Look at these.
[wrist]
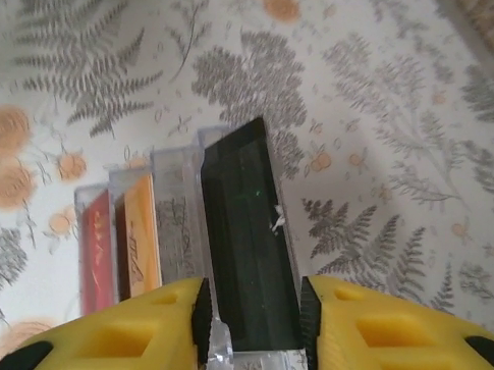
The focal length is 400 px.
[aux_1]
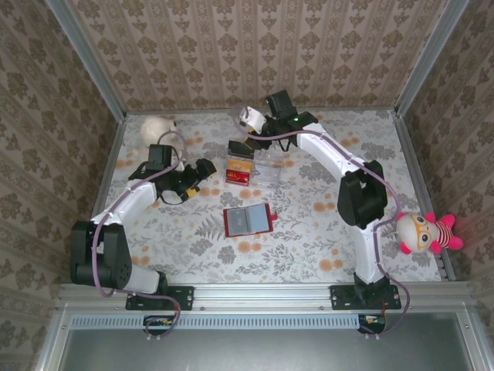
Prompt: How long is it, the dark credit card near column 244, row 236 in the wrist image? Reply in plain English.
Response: 9.1 cm, roughly.

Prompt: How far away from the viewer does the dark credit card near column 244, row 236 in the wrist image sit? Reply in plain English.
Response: That's 16.4 cm.

